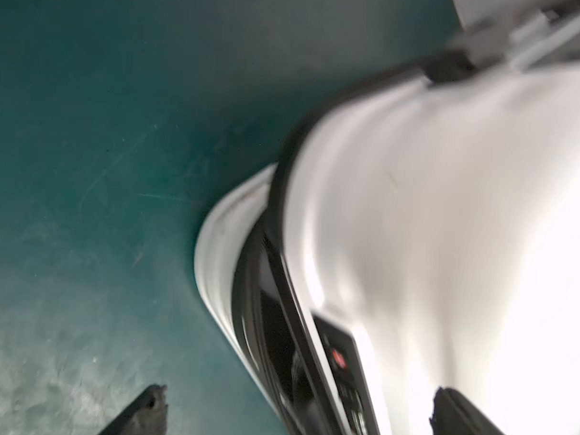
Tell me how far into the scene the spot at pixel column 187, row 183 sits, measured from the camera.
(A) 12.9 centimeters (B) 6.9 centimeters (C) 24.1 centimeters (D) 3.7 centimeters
C

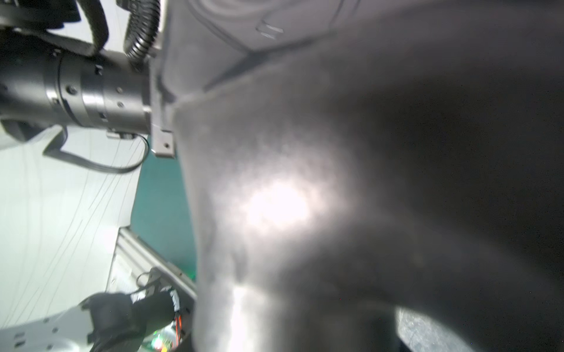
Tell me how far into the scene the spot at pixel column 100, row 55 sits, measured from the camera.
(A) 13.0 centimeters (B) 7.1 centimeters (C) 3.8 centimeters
A

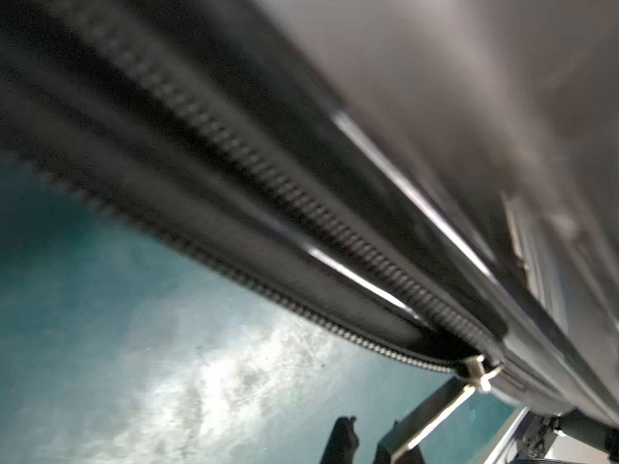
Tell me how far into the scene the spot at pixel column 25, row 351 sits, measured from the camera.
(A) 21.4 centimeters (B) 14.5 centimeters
B

